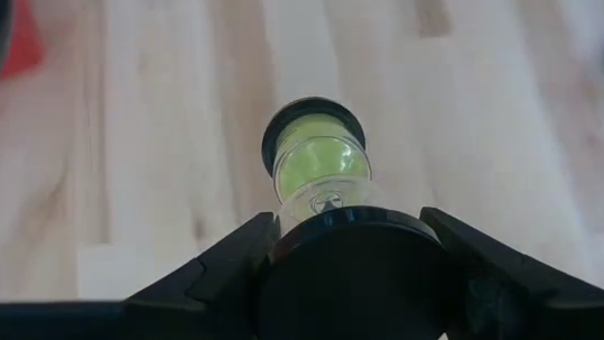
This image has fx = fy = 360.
[request] What's the distance from my viewpoint to the small hourglass at (x=317, y=170) in cm? Roughly is fine. Spell it out.
[reply] Twelve centimetres.
[request] Is point (x=484, y=257) nearer to the camera than point (x=507, y=21), or the other way round?
[reply] Point (x=484, y=257).
[request] Which is further off, point (x=226, y=15) or point (x=42, y=284)?
[reply] Point (x=226, y=15).
[request] So how far away from us is point (x=247, y=245) in this picture in cm? Roughly is fine. Spell it out.
[reply] Eight centimetres.
[request] Distance of point (x=457, y=241) from camera < 10 centimetres? (yes/no)
[reply] Yes.
[request] From where this photo was taken, how far away is point (x=194, y=156) in cm? Roughly is fine. Spell it out.
[reply] Twenty-three centimetres.
